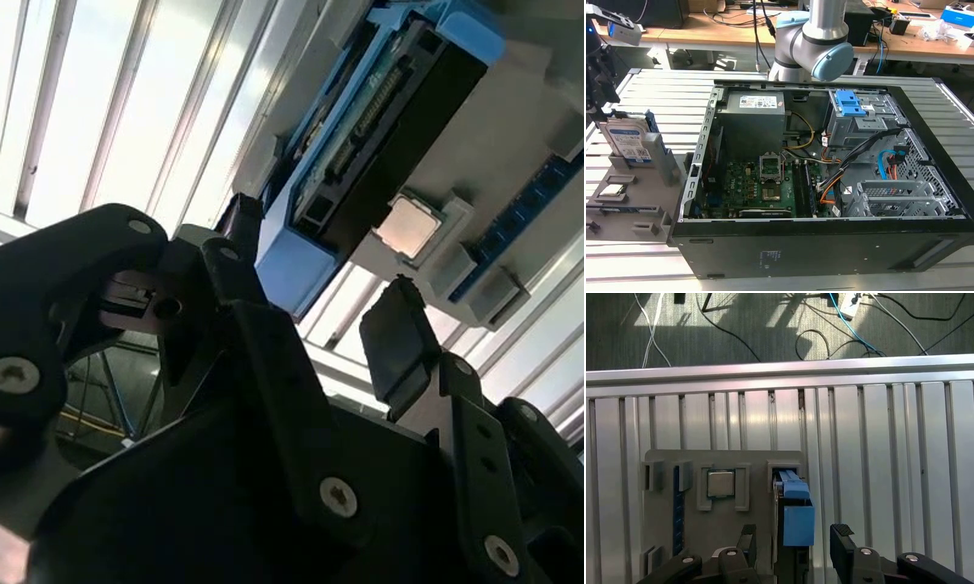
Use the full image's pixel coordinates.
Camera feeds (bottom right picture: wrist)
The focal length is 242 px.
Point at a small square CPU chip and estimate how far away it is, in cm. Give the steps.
Pixel: (720, 483)
Edge pixels: (707, 483), (734, 483)
Size in pixels = 734 - 707 = 27 px
Real size ≈ 3.3 cm
Distance from the camera = focal length * real size / size in pixels = 242 * 3.3 / 27 = 29.6 cm
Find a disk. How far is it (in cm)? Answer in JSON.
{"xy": [795, 514], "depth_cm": 15.9}
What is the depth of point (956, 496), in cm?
32.2
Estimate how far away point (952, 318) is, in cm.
119.6
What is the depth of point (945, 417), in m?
0.324
